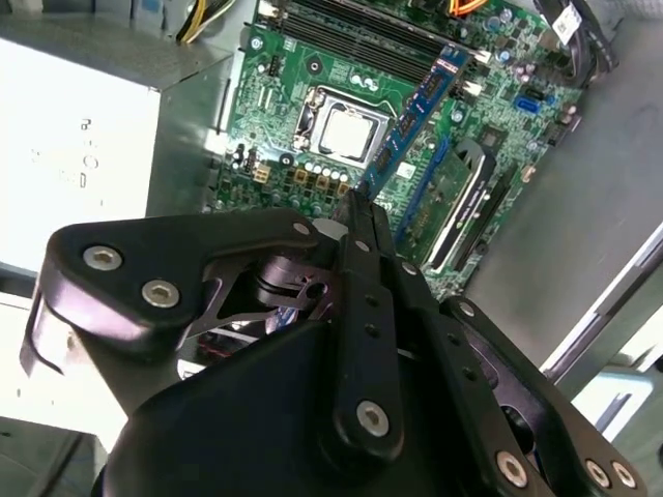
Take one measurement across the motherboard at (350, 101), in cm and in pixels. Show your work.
True size ≈ 24.2 cm
Edge pixels: (245, 60), (534, 174)
Size in the image = √((534 - 245)² + (174 - 60)²) = 311 px
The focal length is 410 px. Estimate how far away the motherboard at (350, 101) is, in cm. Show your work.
Depth = focal length × true size / size in the image = 410 × 24.2 / 311 = 31.9 cm
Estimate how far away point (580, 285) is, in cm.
24.4
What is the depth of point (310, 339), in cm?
8.5
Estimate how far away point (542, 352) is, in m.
0.27
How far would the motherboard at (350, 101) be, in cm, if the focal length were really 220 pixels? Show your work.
Depth = focal length × true size / size in the image = 220 × 24.2 / 311 = 17.1 cm
